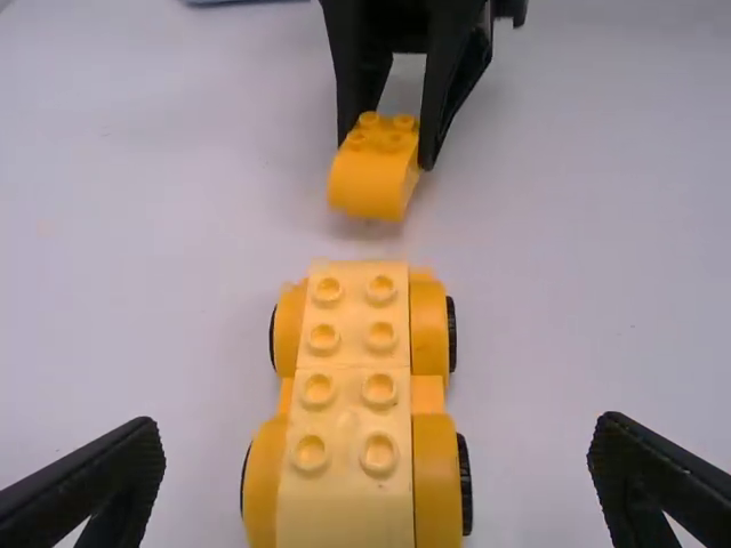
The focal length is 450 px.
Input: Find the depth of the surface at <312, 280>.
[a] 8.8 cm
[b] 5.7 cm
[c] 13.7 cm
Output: c
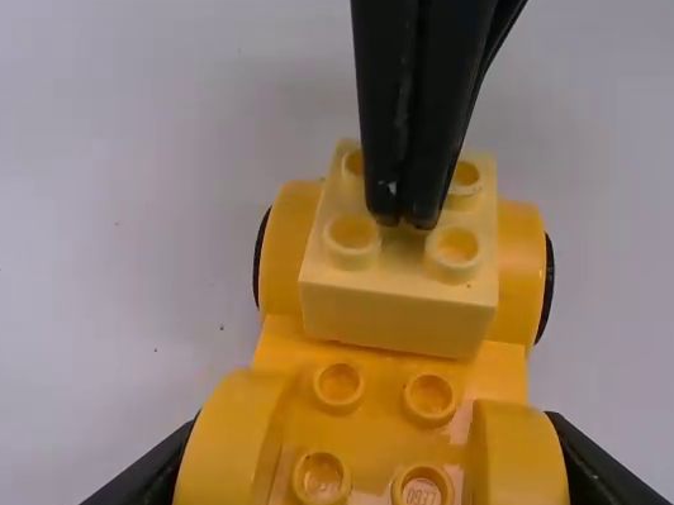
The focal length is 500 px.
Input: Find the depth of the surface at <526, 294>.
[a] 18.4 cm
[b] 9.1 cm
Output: b
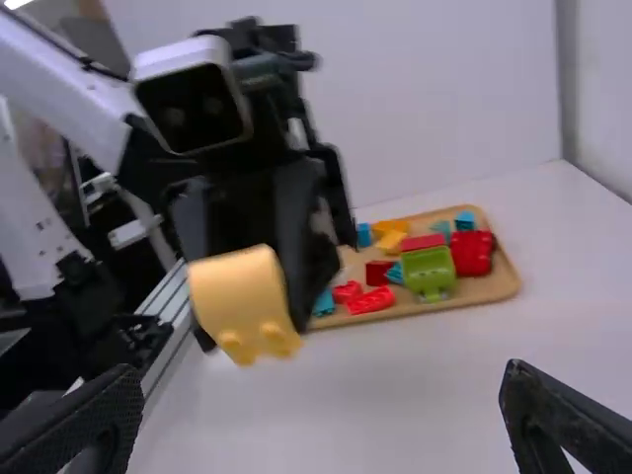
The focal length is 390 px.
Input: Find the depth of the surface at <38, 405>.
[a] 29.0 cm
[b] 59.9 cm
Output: b
